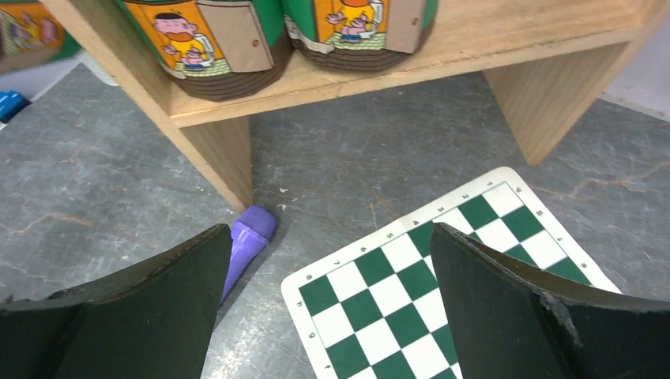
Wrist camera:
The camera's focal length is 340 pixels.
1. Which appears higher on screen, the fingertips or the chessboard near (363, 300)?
the fingertips
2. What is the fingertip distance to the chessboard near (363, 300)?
10.6 in
